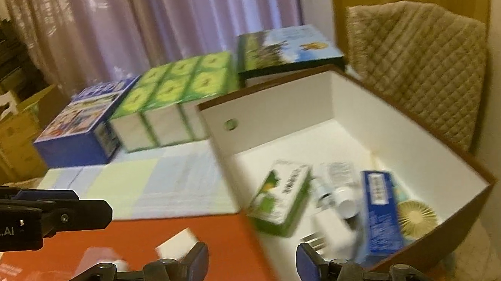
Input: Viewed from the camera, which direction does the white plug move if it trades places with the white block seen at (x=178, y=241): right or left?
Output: Left
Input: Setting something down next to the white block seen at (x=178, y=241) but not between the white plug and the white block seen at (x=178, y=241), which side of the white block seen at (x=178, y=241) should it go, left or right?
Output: Left
